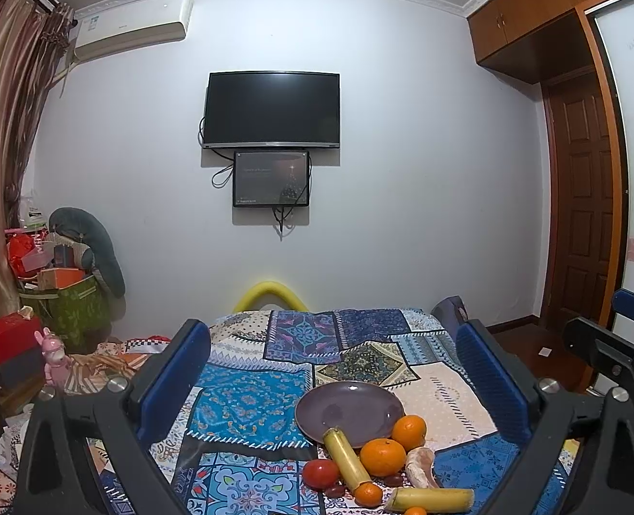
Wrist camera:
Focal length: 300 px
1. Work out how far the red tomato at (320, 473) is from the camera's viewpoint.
I'd estimate 0.324 m.
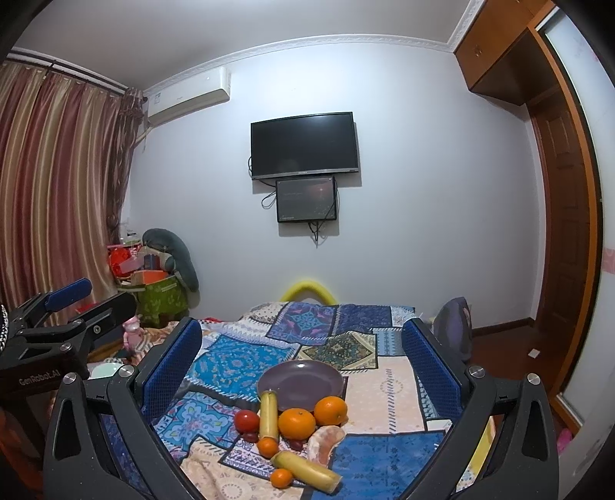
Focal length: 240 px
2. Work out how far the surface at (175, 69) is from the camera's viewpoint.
I'd estimate 1.472 m.
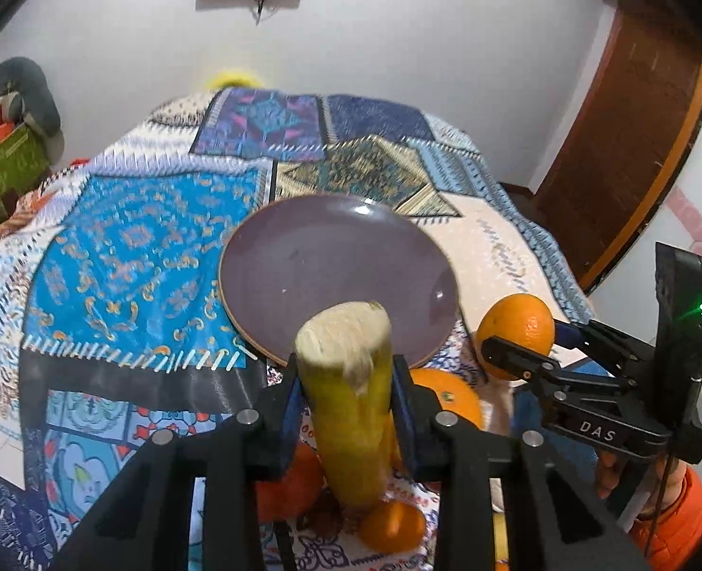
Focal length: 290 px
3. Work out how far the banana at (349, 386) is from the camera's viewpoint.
I'd estimate 0.089 m.
